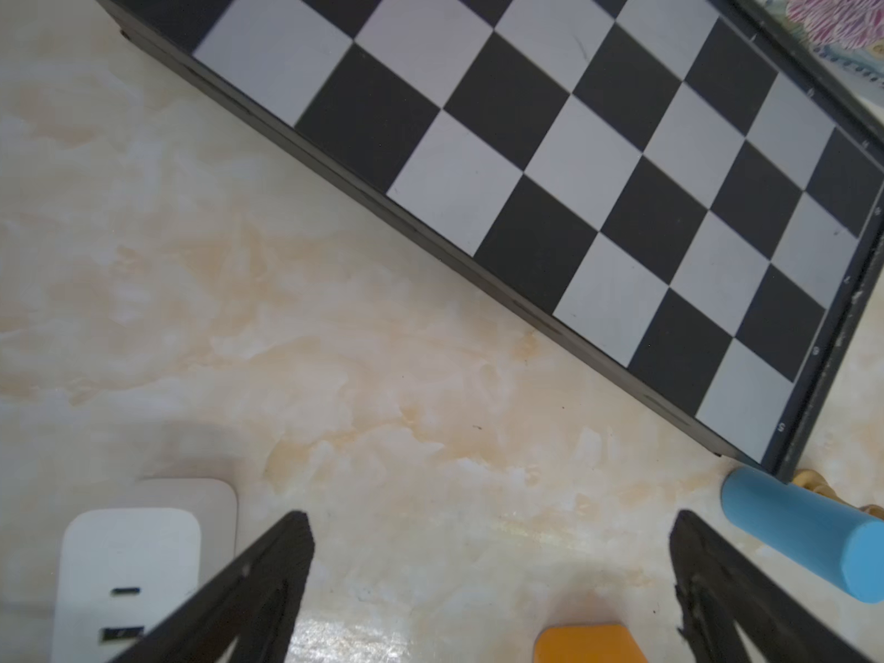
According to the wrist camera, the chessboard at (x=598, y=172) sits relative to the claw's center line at 3 inches up.
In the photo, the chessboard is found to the right of the gripper.
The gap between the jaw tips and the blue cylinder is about 6 inches.
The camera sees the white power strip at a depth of 5 inches.
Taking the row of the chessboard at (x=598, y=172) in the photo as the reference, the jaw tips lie below it.
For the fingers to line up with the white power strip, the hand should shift 5 inches to the left.
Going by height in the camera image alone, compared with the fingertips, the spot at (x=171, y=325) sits higher.
